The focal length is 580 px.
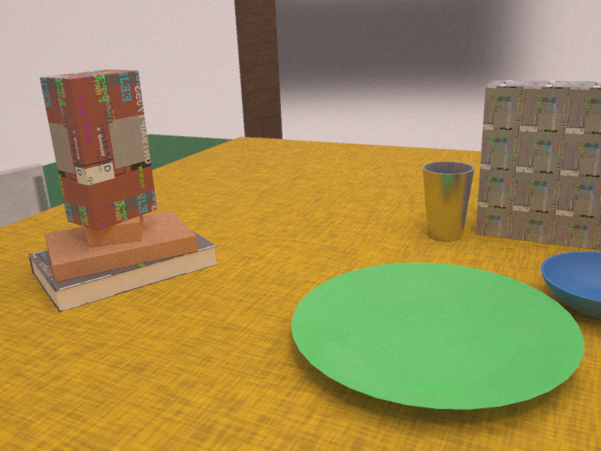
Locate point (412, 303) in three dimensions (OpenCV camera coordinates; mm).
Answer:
(119, 83, 614)

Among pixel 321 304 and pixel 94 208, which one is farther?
pixel 94 208

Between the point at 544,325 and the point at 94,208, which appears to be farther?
the point at 94,208

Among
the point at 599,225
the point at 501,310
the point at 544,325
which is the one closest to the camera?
the point at 544,325

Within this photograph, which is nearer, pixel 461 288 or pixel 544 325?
pixel 544 325

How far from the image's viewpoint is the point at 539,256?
0.722 meters

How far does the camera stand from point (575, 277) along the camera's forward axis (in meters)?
0.636

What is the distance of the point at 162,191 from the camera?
1067 millimetres

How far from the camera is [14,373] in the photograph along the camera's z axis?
1.736 feet

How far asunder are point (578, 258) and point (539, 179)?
134 millimetres

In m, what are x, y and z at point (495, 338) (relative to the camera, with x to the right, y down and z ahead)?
(0.184, 0.106, 0.542)

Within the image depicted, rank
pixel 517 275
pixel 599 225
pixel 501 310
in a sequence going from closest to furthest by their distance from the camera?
pixel 501 310 → pixel 517 275 → pixel 599 225

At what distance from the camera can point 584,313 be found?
56.8 cm

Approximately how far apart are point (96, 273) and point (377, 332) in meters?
0.333

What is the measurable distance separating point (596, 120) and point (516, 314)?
27.8 centimetres

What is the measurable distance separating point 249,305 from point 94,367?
0.570 feet

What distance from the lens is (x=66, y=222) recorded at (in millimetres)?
922

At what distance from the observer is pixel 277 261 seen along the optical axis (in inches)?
29.26

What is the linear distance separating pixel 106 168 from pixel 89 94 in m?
0.085

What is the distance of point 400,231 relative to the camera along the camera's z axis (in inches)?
32.47

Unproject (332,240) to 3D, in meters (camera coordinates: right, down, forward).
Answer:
(0.044, 0.021, 0.801)

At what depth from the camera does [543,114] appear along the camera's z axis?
70.9cm

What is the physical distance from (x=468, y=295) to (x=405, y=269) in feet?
0.255
